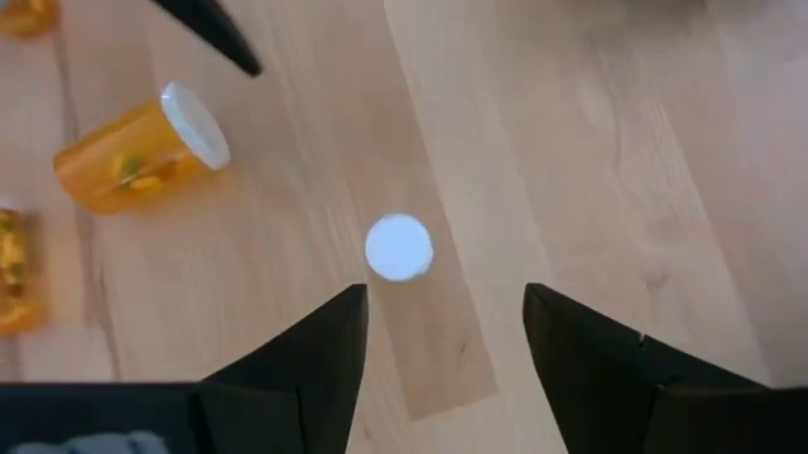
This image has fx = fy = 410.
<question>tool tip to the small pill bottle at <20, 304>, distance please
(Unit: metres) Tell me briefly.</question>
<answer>0.232 meters away.</answer>
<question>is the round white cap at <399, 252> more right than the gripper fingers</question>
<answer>No</answer>
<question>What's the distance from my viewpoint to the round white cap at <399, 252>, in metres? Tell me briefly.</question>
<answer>0.160 meters or so.</answer>
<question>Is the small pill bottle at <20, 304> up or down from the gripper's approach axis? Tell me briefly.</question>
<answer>It's down.</answer>
